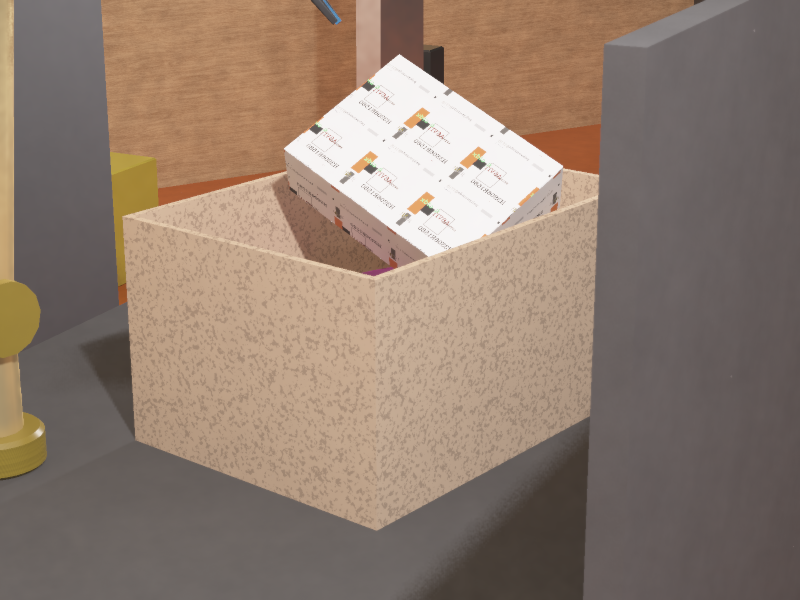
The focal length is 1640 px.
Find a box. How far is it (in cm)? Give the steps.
Position in the image: (418, 168)
Endpoints: (368, 248), (475, 107)
Size in pixels = √((475 - 368)² + (248 - 107)²) = 177 px
Physical size ≈ 16.9 cm
Distance from the camera = focal length × physical size / size in pixels = 1640 × 16.9 / 177 = 156.6 cm
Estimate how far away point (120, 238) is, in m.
4.06
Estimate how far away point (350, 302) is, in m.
1.33
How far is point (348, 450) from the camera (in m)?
1.37
